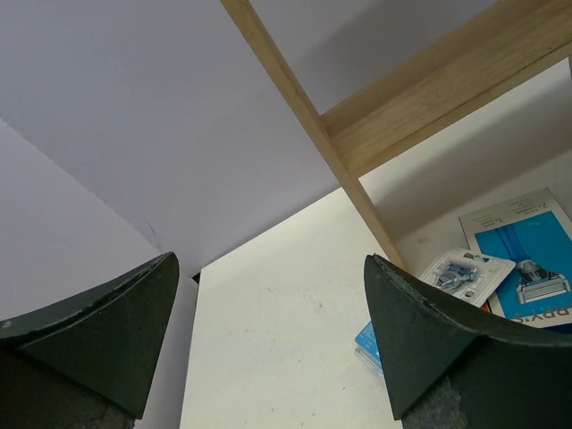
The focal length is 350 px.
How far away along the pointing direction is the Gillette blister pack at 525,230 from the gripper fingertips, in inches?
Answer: Roughly 7.3 in.
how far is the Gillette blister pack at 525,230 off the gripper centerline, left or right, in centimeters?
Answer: Around 30.0 cm right.
